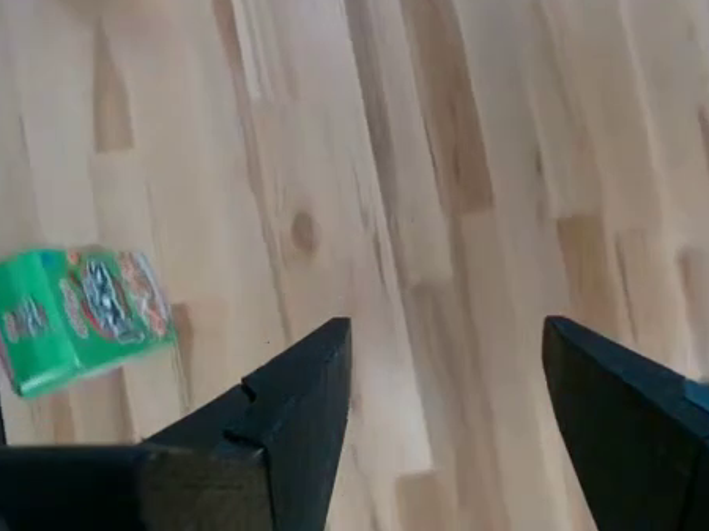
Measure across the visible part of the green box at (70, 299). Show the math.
Actual size ≈ 7.6 cm
Edges: (52, 249), (98, 372)
Apparent size = √((98 − 52)² + (372 − 249)²) = 131 px
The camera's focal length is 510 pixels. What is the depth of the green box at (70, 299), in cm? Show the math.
Distance from the camera = focal length × actual size / apparent size = 510 × 7.6 / 131 = 29.6 cm
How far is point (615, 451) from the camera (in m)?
0.08
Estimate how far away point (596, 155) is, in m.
0.41
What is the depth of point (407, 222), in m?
0.41
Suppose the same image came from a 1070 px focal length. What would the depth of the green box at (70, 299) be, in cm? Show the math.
Distance from the camera = focal length × actual size / apparent size = 1070 × 7.6 / 131 = 62.1 cm
